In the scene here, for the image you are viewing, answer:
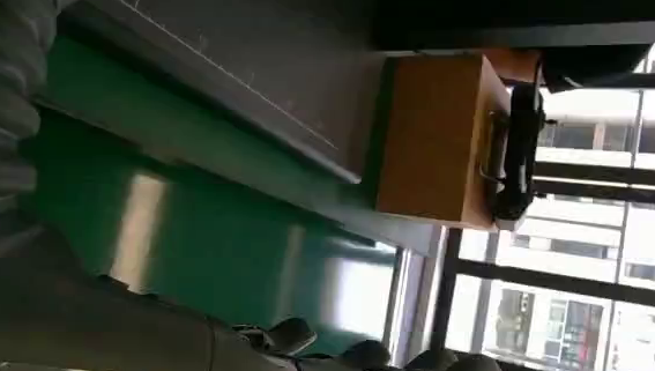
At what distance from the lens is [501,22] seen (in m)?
0.47

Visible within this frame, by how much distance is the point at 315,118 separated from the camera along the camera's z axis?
462mm

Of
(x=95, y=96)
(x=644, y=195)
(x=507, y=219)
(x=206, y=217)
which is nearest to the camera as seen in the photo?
(x=95, y=96)

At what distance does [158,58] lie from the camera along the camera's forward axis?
12.44 inches

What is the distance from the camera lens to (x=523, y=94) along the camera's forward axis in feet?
2.09

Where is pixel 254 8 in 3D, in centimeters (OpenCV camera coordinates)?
(-5.2, -12.9, 38.2)

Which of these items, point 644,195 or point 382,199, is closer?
point 382,199

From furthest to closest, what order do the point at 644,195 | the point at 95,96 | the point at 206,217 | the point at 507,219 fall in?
the point at 644,195, the point at 507,219, the point at 206,217, the point at 95,96

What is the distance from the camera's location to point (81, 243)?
1.181 ft

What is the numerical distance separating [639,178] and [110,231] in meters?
3.00

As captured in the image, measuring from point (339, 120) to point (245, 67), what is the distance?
5.50 inches

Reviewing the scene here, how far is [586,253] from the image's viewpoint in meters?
2.75

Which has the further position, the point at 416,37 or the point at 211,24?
the point at 416,37

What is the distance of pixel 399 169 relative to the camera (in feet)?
2.13

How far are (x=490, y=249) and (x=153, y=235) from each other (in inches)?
111.64

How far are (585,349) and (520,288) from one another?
485mm

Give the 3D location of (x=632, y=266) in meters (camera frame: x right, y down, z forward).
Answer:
(1.696, 0.446, 2.606)

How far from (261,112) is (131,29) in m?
0.12

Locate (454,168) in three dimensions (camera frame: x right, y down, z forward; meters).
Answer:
(0.158, -0.021, 0.614)

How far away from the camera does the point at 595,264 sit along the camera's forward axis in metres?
2.71

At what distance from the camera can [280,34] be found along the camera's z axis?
1.339 ft

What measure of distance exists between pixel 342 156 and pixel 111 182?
21.8 centimetres

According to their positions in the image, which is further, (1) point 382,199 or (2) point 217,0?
(1) point 382,199
